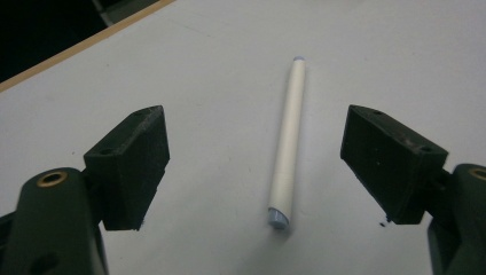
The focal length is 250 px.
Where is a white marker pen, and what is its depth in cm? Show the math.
Position in the image: (289, 142)
Edges: (279, 142), (297, 144)
Span in the image = √((297 - 279)² + (144 - 142)²) = 18 px
Physical span ≈ 1.2 cm
Distance from the camera = focal length × physical span / span in the image = 250 × 1.2 / 18 = 16.7 cm
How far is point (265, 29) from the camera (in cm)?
28.5
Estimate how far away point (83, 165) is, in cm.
20.3
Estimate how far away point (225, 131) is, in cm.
19.4
